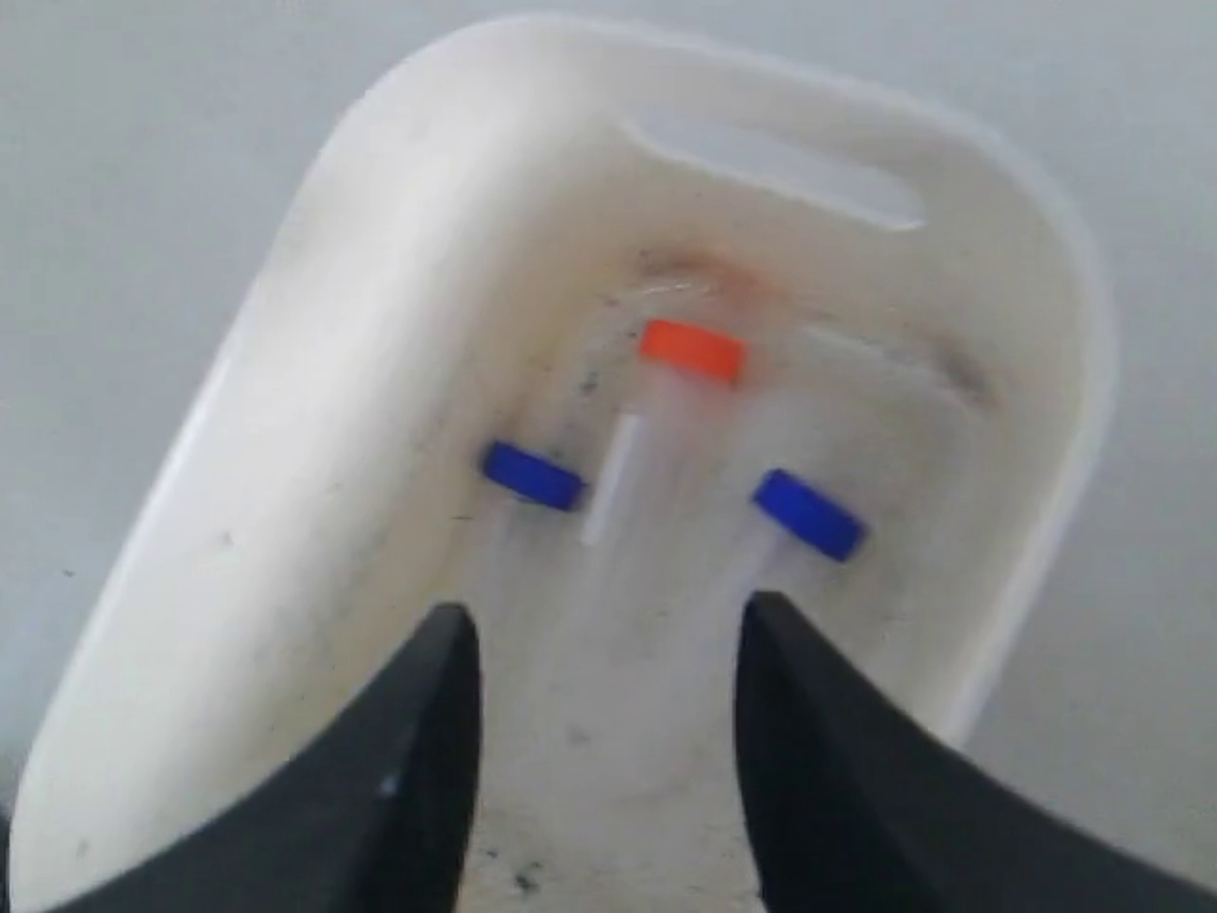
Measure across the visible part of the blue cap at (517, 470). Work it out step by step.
True size ≈ 3.8 cm
Edge pixels: (483, 453), (579, 501)
Size in the image = √((579 - 483)² + (501 - 453)²) = 107 px
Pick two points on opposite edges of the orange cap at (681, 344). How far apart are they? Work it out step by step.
True size ≈ 3.5 cm
Edge pixels: (644, 333), (742, 363)
Size in the image = √((742 - 644)² + (363 - 333)²) = 102 px
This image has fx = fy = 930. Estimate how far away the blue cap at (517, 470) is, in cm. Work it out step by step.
Depth = focal length × true size / size in the image = 930 × 3.8 / 107 = 33.0 cm
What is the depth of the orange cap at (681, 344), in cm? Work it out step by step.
Depth = focal length × true size / size in the image = 930 × 3.5 / 102 = 31.9 cm
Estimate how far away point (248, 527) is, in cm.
24.9
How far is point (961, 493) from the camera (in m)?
0.29
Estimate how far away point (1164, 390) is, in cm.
27.3
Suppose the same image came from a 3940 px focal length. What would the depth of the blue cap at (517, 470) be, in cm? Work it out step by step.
Depth = focal length × true size / size in the image = 3940 × 3.8 / 107 = 139.9 cm
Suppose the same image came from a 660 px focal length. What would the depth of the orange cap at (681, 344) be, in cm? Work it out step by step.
Depth = focal length × true size / size in the image = 660 × 3.5 / 102 = 22.6 cm
